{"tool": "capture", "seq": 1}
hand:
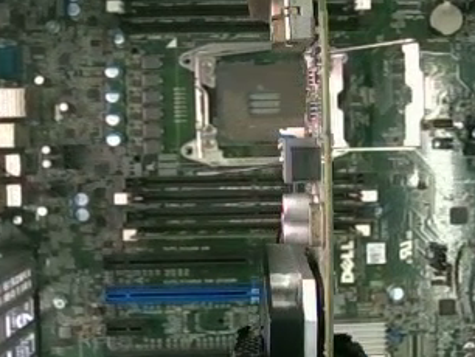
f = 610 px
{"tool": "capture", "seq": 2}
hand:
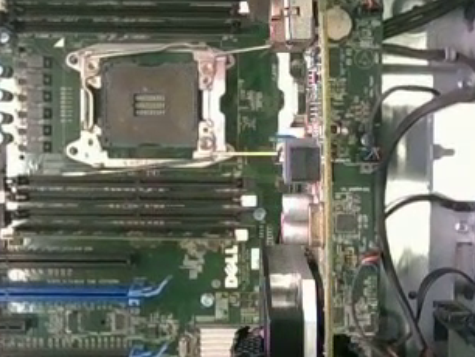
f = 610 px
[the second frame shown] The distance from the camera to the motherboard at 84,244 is 0.383 metres.
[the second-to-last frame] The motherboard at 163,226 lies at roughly 0.380 metres from the camera.
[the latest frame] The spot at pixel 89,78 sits 0.379 metres from the camera.
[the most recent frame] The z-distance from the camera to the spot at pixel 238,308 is 0.383 metres.
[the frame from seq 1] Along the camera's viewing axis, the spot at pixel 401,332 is 0.382 metres out.
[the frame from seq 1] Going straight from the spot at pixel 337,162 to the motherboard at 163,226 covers 0.114 metres.
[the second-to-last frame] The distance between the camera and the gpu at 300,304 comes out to 0.134 metres.
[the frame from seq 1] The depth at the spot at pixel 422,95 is 0.325 metres.
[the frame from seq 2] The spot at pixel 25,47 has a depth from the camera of 0.380 metres.
